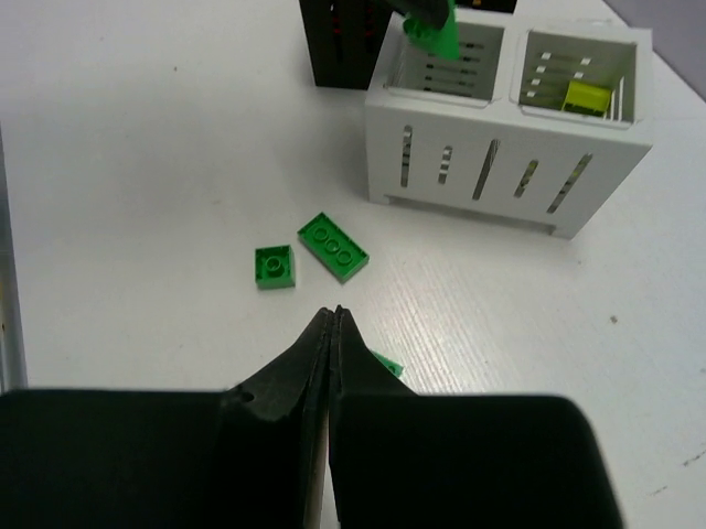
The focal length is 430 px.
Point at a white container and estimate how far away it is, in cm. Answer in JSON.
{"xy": [471, 132], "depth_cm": 30.0}
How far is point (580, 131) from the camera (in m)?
0.28
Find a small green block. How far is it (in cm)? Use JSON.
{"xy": [337, 250], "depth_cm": 38.9}
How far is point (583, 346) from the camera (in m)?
0.35
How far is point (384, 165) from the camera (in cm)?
35.7
